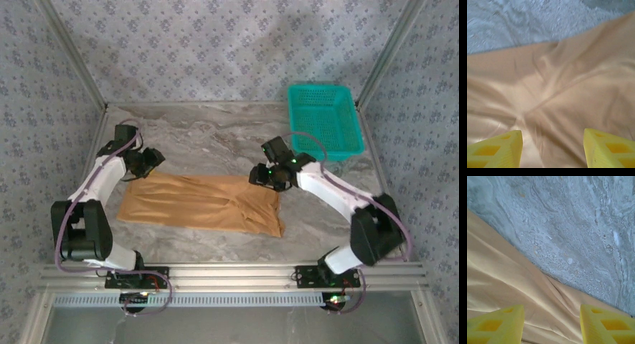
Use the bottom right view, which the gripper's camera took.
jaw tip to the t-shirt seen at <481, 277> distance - 11.2 centimeters.
